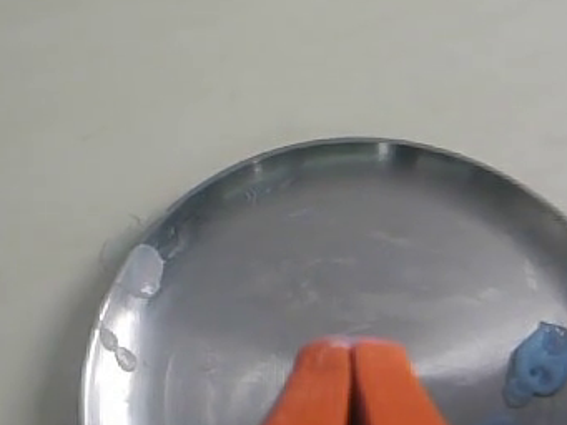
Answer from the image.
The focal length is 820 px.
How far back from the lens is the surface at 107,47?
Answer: About 49.3 cm.
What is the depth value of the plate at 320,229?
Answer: About 41.7 cm from the camera.
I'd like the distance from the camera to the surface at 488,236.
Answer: About 41.4 cm.
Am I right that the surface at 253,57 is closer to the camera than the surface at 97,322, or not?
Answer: no
